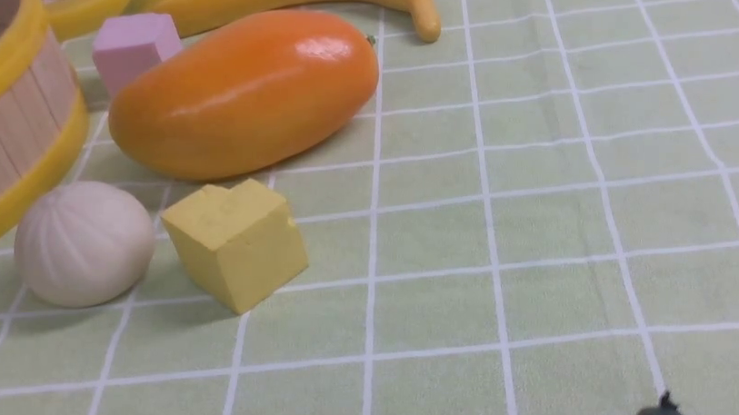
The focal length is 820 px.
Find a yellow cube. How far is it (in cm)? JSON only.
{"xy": [232, 228], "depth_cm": 29.4}
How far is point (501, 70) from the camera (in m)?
0.415
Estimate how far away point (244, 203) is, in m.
0.303
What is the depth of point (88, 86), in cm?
45.4
